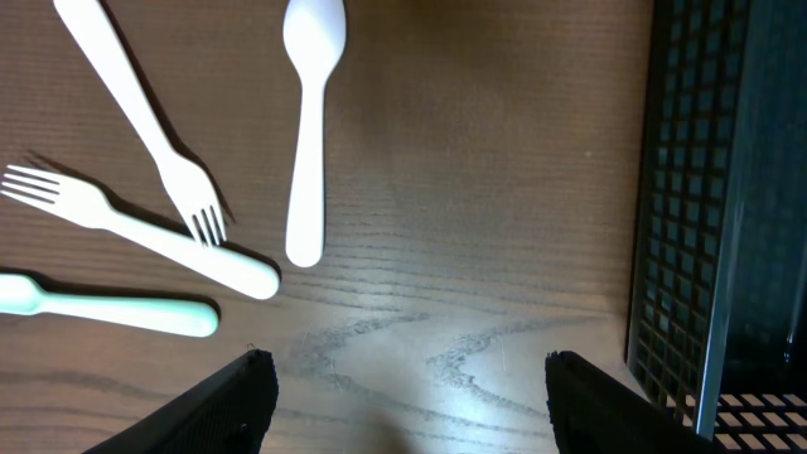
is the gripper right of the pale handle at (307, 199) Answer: yes
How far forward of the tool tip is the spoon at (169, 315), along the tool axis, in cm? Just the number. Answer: 12.9
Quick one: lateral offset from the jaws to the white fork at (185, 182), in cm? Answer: left by 12.6
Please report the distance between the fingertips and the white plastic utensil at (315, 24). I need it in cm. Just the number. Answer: 19.2
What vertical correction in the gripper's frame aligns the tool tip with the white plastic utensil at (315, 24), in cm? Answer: up by 7.4
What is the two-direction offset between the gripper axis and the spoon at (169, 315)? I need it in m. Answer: left by 0.145, then down by 0.086
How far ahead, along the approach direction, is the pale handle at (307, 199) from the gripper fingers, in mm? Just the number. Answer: 151
